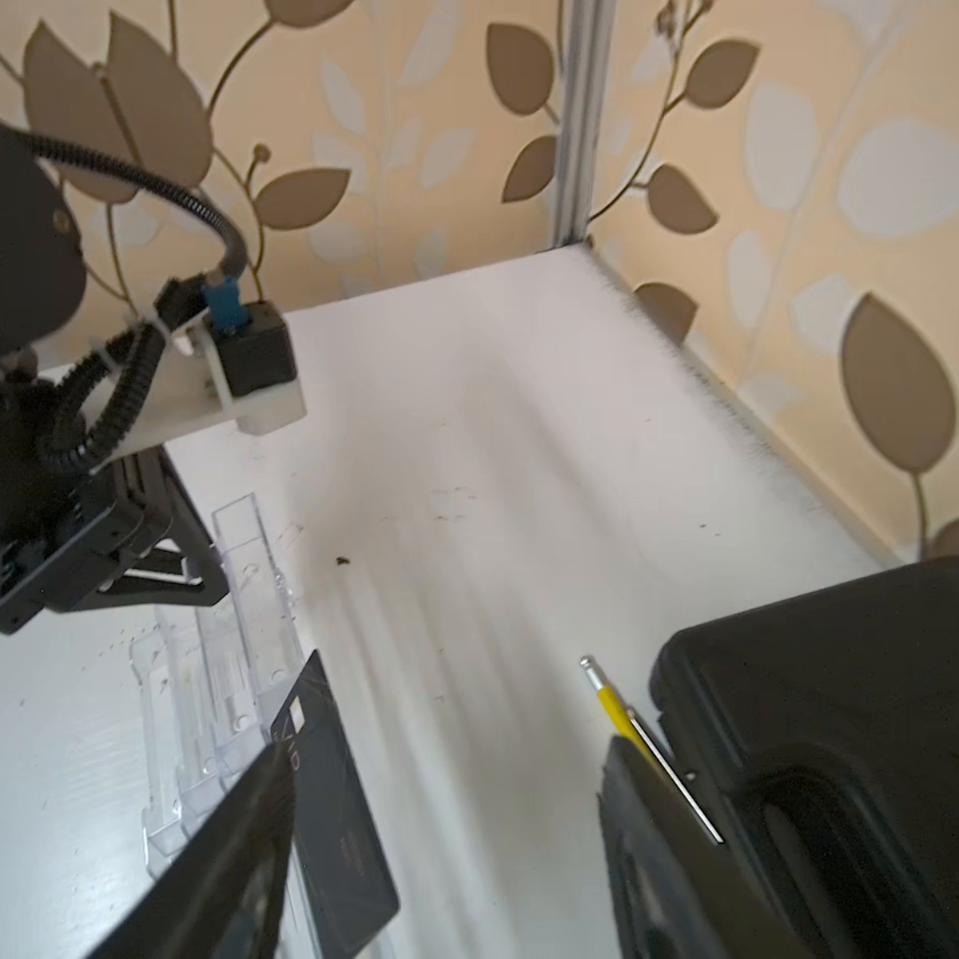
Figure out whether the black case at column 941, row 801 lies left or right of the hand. It's right for the black case at column 941, row 801.
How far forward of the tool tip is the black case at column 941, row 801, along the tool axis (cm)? That'd be 8.0 centimeters.
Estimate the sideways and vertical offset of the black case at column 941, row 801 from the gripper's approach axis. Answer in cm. Move the gripper 20.5 centimeters to the right and 12.5 centimeters down.
